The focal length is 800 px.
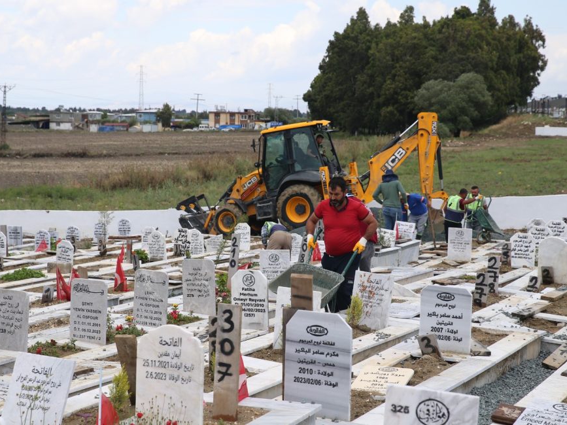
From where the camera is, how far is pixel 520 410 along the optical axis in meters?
5.35

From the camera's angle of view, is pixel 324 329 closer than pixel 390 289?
Yes

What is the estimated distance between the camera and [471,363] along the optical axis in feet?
22.9

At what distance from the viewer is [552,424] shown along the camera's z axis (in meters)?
4.99

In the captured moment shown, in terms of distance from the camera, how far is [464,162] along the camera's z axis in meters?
32.5

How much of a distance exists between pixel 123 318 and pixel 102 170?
28.5 meters

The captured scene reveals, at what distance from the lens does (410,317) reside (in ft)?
30.3

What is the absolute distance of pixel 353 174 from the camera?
17.3 meters

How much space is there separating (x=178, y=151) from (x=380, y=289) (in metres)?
45.1

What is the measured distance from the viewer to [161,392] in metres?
5.01

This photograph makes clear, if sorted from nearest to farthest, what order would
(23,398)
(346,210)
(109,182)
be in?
(23,398)
(346,210)
(109,182)

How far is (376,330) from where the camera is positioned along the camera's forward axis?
27.5ft

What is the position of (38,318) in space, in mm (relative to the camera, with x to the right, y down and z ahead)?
(-2849, 1230, 9232)

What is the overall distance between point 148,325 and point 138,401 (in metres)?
3.37

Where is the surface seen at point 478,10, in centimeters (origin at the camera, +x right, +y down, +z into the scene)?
(1828, -1899, 7509)

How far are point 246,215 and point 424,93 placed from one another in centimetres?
3409

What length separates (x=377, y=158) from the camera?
1807 cm

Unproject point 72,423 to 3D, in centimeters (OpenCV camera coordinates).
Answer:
(-142, 142, 534)

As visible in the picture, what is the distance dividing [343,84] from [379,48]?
4277mm

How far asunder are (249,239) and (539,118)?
46808 mm

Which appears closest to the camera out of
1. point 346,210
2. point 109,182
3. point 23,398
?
point 23,398

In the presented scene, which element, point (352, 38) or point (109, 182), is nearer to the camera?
point (109, 182)

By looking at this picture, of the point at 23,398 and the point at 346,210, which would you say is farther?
the point at 346,210
